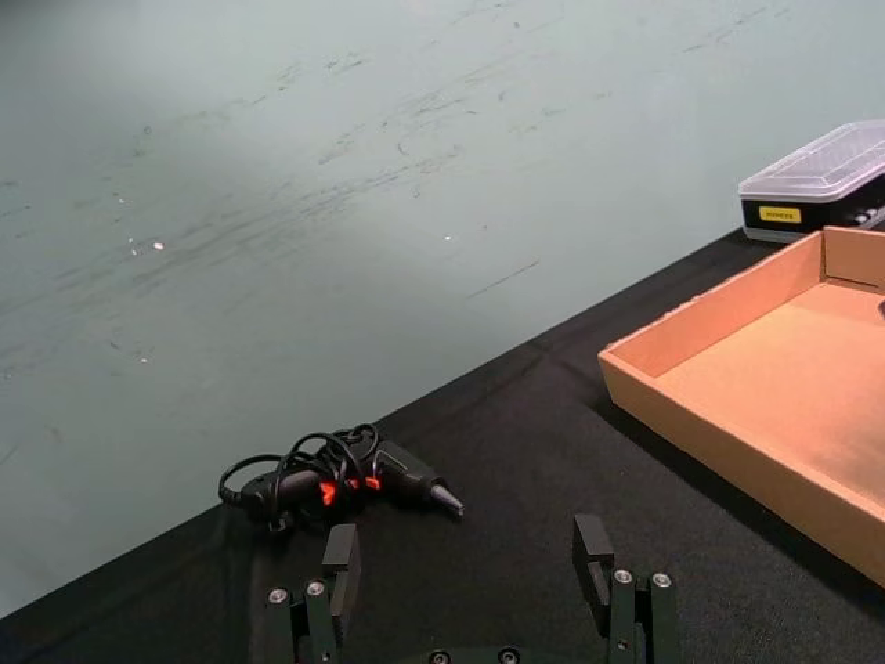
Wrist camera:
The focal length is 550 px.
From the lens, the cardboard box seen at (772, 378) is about 32.7 centimetres away.
